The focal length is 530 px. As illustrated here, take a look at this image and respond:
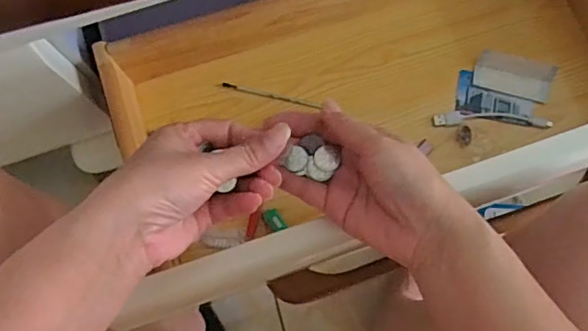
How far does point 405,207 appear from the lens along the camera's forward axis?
32.2 cm

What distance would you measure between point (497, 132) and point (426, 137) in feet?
0.242

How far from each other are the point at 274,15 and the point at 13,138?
11.92 inches

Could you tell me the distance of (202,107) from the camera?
0.587 meters

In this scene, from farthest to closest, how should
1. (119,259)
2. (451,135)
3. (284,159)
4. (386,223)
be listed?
(451,135)
(284,159)
(386,223)
(119,259)

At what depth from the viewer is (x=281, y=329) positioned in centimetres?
74.6

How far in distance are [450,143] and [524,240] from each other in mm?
200

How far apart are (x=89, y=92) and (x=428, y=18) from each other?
377 mm

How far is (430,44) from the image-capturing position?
1.939 ft

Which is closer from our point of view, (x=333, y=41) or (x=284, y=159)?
(x=284, y=159)

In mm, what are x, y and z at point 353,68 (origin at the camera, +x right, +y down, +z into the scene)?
(69, -111, 600)

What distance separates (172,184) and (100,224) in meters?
0.043

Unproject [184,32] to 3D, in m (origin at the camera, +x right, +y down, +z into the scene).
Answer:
(-0.110, -0.133, 0.527)

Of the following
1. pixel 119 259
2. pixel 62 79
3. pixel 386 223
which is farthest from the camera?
pixel 62 79

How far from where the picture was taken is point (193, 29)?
20.61 inches

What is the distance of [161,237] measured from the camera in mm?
313

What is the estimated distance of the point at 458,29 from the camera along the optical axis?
1.923 feet

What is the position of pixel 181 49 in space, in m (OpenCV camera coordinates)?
(-0.118, -0.121, 0.552)

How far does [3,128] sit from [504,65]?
1.744 ft

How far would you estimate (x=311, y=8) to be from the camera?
54.8cm

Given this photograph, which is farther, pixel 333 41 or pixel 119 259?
pixel 333 41

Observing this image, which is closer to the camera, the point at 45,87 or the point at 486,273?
the point at 486,273

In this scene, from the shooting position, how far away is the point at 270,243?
0.409 meters
